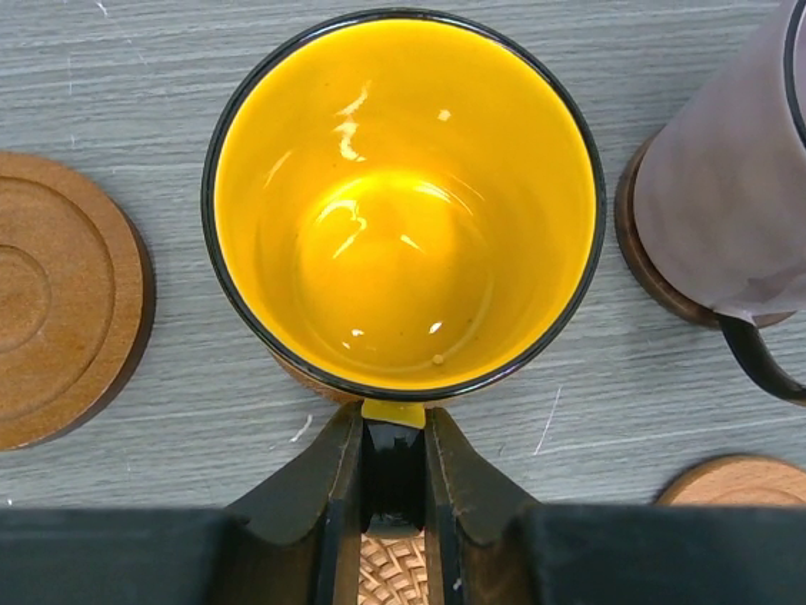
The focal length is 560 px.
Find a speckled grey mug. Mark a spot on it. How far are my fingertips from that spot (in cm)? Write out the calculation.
Where the fingertips would meet: at (394, 417), depth ≈ 14.9 cm
Speckled grey mug: at (750, 192), depth ≈ 15.0 cm
Ahead = object depth − fingertip depth = 15.0 − 14.9 = 0.1 cm
Right of the fingertips ≈ 9.6 cm
Down from the fingertips ≈ -6.0 cm
Straight-line distance = √(ahead² + right² + down²) = √(0.1² + 9.6² + (-6.0)²) = 11.3 cm
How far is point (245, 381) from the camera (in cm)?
20.8
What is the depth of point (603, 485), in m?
0.210
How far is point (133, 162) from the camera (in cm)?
21.7
